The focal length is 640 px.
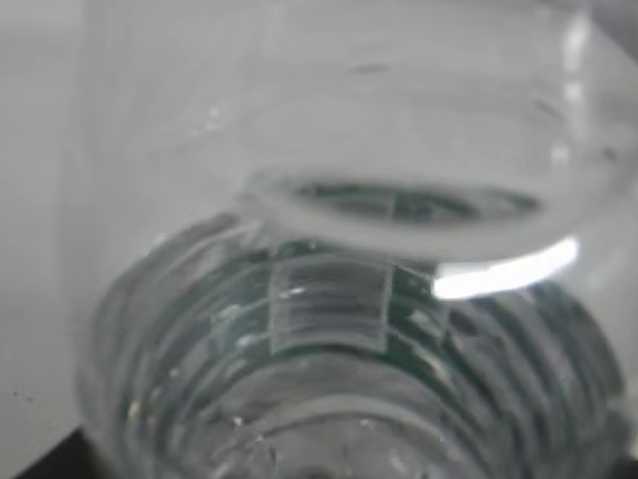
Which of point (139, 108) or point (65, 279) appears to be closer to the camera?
point (65, 279)

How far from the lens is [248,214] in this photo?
25.0 centimetres

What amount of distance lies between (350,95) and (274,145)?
0.251 ft

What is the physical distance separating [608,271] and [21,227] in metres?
0.22

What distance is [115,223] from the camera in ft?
0.78

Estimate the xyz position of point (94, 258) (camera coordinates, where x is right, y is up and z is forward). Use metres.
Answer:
(-0.077, -0.006, 0.221)

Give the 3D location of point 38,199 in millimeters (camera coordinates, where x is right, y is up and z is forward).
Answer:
(-109, 15, 248)

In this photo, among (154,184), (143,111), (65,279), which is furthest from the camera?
(143,111)

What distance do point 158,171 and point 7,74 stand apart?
0.13 m

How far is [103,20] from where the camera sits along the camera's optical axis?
40.8 centimetres

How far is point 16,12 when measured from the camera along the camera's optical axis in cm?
41.2

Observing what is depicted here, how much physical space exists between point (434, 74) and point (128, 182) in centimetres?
21.5

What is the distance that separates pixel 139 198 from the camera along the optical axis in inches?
9.92

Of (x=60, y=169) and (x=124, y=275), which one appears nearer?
(x=124, y=275)

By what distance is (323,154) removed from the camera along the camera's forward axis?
12.00 inches

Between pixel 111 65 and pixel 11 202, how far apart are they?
136 millimetres

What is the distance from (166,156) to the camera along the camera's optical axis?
28.1 cm

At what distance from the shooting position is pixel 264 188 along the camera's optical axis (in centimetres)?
27.0

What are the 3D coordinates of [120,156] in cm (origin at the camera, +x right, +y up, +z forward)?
(-8.6, 3.6, 27.7)

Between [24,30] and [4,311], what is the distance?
0.26 metres

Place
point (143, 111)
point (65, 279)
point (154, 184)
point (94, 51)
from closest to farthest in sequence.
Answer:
point (65, 279)
point (154, 184)
point (143, 111)
point (94, 51)

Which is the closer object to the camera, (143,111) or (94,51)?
(143,111)

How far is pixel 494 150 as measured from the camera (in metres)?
0.33
